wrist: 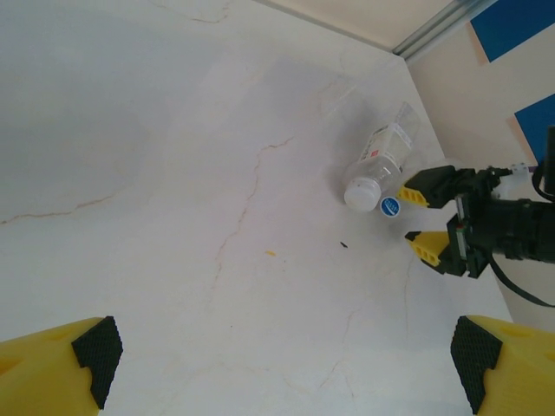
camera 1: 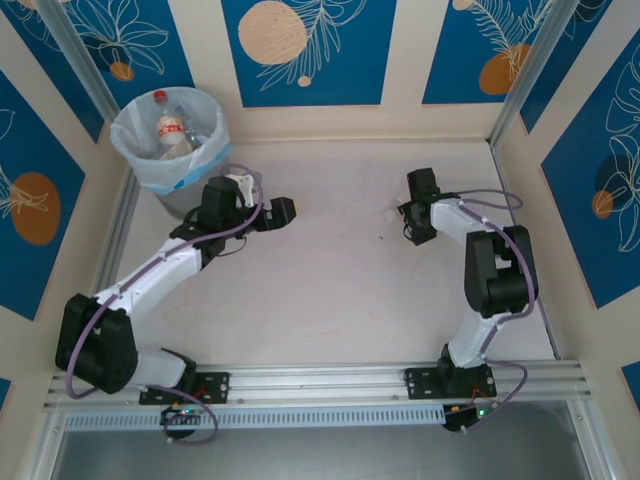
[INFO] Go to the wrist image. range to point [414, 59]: 29.4 inches
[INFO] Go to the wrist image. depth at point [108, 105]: 11.5 inches
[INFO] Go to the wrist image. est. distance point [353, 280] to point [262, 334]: 5.6 inches
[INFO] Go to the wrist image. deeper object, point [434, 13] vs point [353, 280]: point [434, 13]
